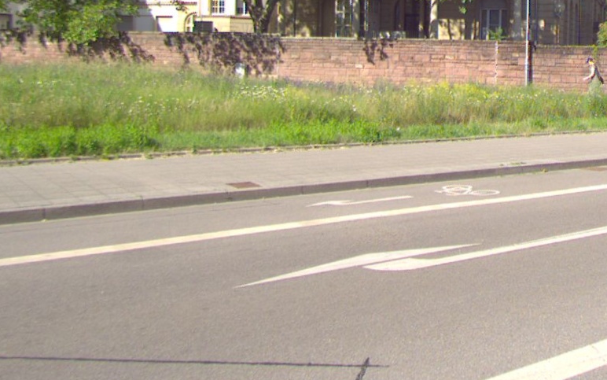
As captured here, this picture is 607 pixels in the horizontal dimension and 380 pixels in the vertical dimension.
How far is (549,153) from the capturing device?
1336 cm

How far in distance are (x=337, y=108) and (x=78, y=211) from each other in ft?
25.5

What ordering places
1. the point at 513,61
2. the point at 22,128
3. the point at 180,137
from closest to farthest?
the point at 22,128
the point at 180,137
the point at 513,61

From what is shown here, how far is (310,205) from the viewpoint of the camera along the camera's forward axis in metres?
9.19

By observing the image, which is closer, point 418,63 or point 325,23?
point 418,63

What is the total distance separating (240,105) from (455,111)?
17.0 ft

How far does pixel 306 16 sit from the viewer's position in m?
45.8

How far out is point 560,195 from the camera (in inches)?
379

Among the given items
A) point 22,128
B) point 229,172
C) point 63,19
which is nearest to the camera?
point 229,172

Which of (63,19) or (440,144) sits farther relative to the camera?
(63,19)

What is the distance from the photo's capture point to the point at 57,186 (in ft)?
31.9

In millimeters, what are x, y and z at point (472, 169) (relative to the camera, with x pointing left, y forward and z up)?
(-2550, 11660, 268)

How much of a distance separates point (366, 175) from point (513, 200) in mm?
2267

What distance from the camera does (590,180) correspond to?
1096 cm

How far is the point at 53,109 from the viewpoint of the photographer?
519 inches

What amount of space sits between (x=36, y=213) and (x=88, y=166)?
2536mm

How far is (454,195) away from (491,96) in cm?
907

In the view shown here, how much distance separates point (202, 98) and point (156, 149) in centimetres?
350

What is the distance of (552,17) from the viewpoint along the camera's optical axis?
130 ft

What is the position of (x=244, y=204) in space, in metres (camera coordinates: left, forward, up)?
(0.64, 9.39, -0.14)

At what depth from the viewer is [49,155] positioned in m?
11.6

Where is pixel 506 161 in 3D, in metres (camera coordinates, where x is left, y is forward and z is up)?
(-3.22, 12.14, 0.40)

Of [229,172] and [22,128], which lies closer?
[229,172]
